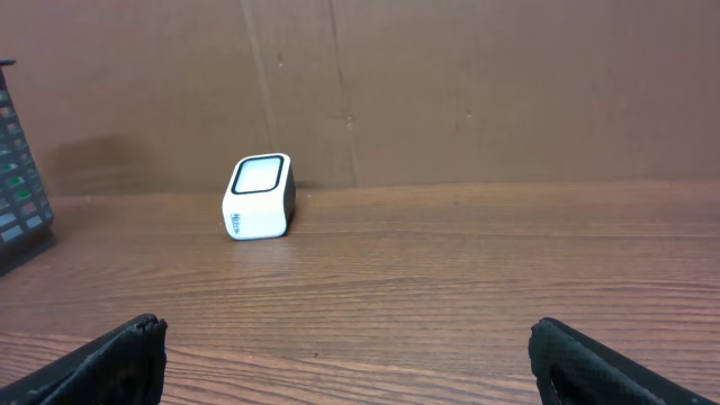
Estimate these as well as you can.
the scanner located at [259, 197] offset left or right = 13.9 centimeters to the left.
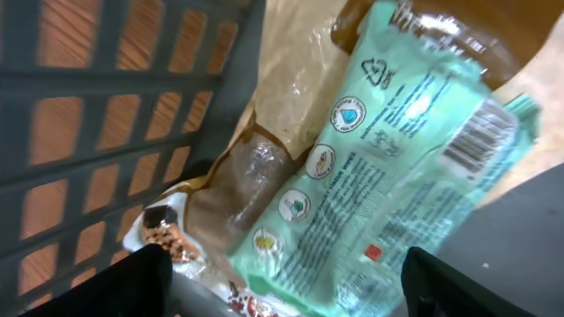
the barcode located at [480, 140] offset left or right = 7.2 centimeters to the right.
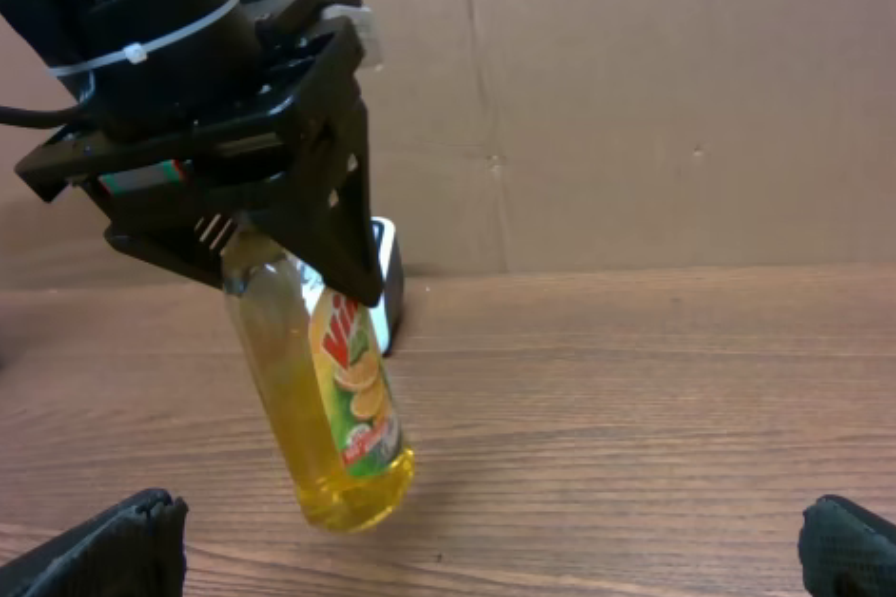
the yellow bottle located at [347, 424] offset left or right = 6.6 centimeters to the left.
